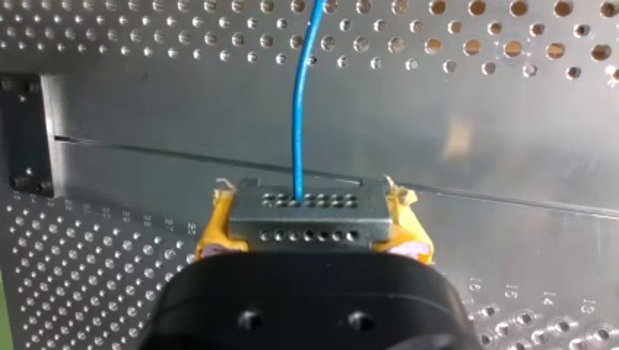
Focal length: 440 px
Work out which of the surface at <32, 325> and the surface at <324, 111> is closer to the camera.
surface at <324, 111>

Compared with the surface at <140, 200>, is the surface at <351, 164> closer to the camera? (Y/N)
Y

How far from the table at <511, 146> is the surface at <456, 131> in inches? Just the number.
1.3

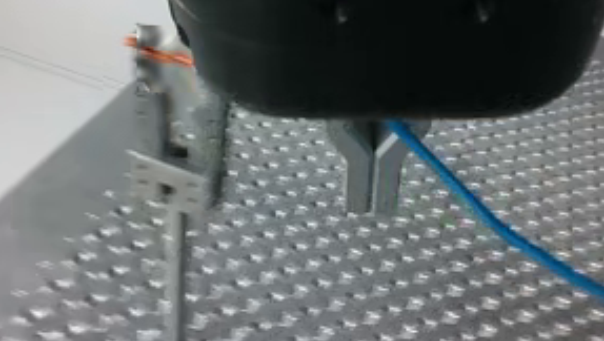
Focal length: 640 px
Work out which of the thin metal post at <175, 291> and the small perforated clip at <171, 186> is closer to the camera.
small perforated clip

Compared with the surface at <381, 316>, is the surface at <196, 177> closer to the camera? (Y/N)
Y

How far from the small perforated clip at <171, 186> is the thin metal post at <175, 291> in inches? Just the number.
2.5

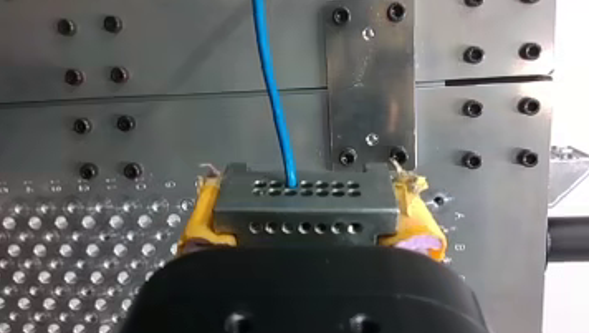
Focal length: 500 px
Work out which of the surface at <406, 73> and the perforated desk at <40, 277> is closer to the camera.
surface at <406, 73>

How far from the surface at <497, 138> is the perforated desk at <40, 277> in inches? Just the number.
12.8

